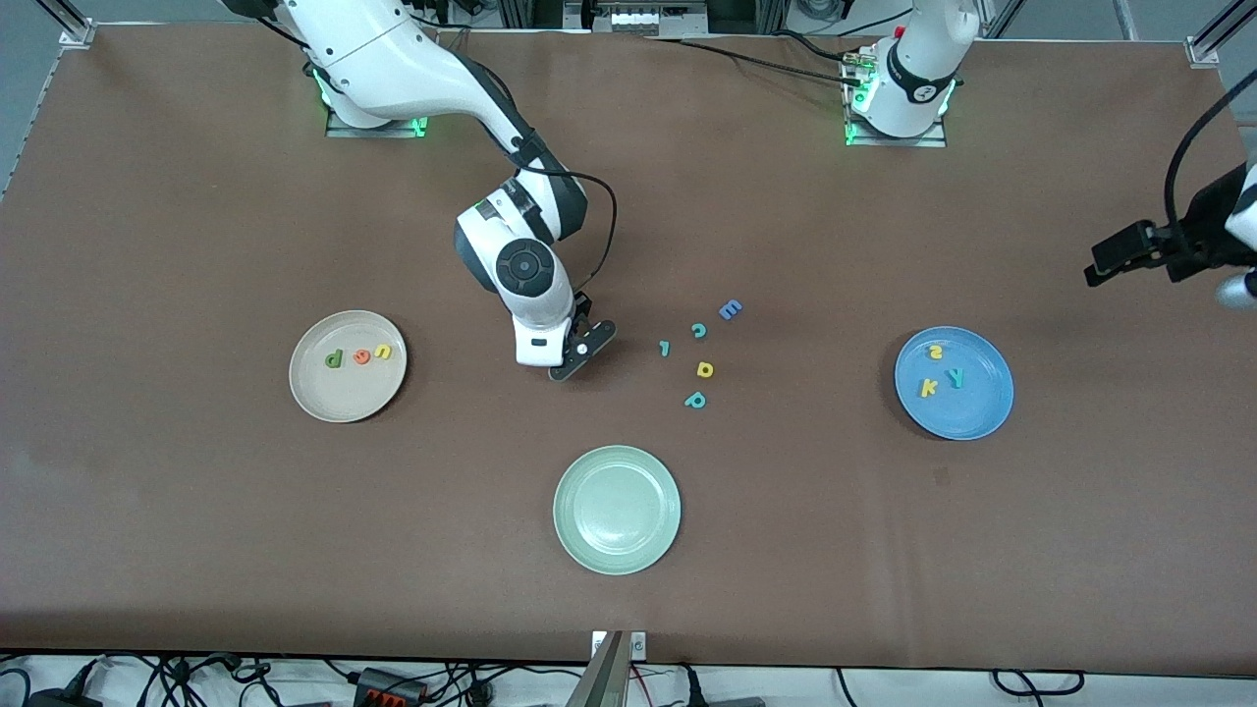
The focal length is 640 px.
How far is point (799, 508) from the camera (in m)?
1.031
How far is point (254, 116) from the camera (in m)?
1.279
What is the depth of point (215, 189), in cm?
122.6
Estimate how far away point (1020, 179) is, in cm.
123.1
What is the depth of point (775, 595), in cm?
99.1
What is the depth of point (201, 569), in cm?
100.1
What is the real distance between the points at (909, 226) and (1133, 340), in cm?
42.8
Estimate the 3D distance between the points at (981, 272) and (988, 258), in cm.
3.3
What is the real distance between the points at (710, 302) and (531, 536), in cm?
50.4
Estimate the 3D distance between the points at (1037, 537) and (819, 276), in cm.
54.8
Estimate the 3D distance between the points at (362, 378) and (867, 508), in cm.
86.6
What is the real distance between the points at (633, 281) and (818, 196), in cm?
39.3
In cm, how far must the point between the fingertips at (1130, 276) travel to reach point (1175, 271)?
4.4
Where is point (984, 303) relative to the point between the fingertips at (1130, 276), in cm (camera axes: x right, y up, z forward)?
10.5, 0.7, 46.8
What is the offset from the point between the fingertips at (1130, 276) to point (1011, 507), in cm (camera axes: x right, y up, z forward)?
8.4, -32.9, 35.3
